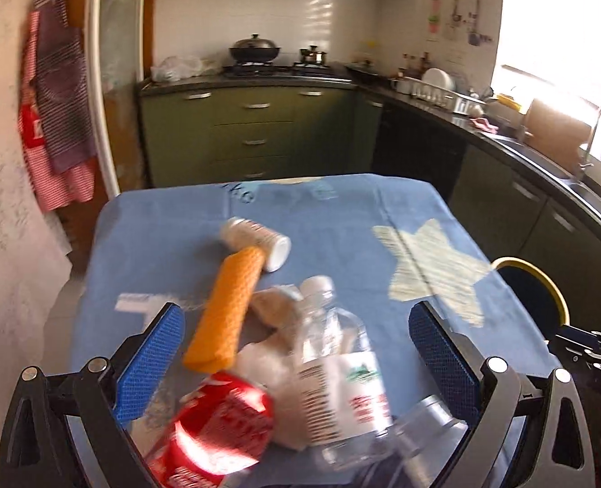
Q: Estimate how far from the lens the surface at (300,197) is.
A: 0.469 m
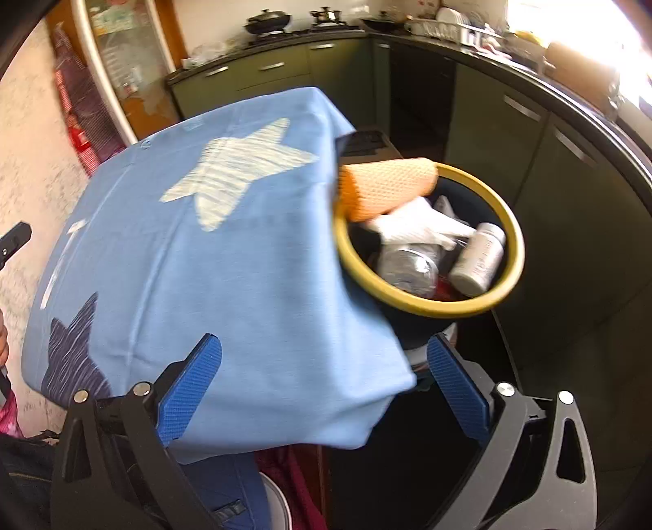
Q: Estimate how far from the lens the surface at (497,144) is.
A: 0.531 m
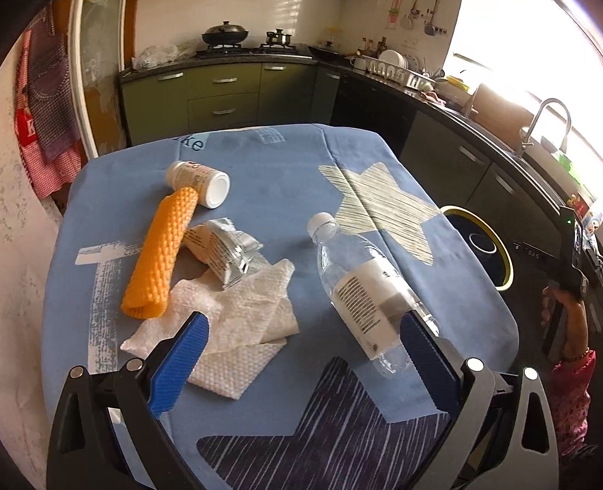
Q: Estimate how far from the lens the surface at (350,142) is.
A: 0.438 m
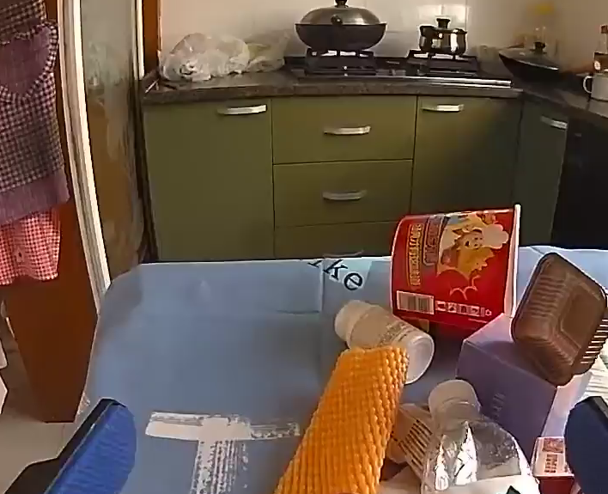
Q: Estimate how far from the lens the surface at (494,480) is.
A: 0.251 m
